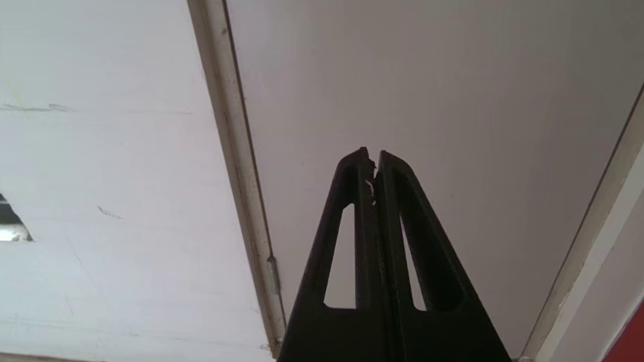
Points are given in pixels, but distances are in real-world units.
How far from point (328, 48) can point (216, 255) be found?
428 mm

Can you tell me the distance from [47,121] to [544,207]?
2.396 ft

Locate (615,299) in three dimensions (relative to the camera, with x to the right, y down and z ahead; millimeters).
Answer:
(484, 195, 771)

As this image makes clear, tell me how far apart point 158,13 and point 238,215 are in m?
0.329

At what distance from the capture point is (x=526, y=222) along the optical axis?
734mm

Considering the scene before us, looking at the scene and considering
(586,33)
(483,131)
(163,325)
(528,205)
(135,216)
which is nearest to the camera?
(586,33)

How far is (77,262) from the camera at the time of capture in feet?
2.967

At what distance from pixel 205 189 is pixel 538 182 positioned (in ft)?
1.607

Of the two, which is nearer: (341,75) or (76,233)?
(341,75)

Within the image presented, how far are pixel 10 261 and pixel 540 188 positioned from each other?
962 mm

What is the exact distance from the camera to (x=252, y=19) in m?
0.574

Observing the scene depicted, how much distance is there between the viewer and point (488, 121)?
62.4cm

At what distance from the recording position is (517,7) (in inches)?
20.65

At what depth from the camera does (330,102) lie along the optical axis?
636mm

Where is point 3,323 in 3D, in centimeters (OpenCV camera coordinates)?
(-73.8, 33.1, 111.5)

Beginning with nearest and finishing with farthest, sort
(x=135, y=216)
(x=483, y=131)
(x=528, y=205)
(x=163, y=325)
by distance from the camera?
(x=483, y=131)
(x=528, y=205)
(x=135, y=216)
(x=163, y=325)

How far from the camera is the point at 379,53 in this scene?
0.581m

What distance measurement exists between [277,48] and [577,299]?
64.5 centimetres

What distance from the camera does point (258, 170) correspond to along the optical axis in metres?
0.734

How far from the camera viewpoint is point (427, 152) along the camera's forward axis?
0.671 metres

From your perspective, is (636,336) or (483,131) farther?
(636,336)

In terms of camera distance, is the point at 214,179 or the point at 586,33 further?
the point at 214,179

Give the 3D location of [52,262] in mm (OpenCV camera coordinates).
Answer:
(-510, 156, 916)
